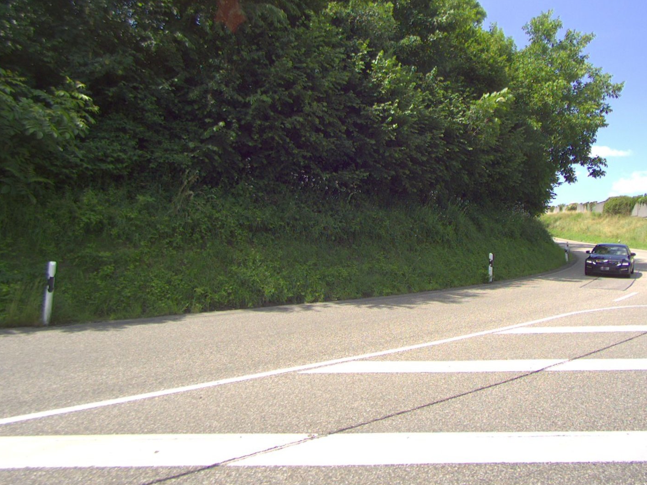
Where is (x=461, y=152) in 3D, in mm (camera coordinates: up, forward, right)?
(3759, 19469, 5970)

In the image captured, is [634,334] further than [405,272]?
No

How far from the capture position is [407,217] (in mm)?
16723

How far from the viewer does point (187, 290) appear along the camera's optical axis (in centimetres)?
1013

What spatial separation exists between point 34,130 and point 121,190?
84.1 inches

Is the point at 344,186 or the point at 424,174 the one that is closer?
the point at 344,186

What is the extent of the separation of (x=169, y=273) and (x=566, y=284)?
12737 mm

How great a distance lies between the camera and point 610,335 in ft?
23.5

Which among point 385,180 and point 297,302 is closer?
point 297,302

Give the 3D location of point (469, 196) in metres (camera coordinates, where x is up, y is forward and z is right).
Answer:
(2.46, 24.76, 8.05)

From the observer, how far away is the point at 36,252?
30.2 feet

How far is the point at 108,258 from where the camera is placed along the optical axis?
9.75m

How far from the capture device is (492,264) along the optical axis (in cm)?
1901

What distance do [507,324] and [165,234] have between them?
783 centimetres

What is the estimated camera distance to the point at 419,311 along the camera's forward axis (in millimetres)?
9512

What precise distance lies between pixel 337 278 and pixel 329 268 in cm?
37

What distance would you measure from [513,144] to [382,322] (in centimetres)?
1804

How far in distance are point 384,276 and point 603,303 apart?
5.80 metres

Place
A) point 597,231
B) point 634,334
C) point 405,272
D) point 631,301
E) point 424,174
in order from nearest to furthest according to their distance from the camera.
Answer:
point 634,334 → point 631,301 → point 405,272 → point 424,174 → point 597,231

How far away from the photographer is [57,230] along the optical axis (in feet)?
31.8

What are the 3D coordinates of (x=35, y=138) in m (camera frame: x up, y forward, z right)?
(2.20, 10.07, -6.31)

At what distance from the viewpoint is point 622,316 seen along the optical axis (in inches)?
357

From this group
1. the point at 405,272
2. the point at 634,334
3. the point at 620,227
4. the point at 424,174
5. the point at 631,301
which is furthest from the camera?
the point at 620,227
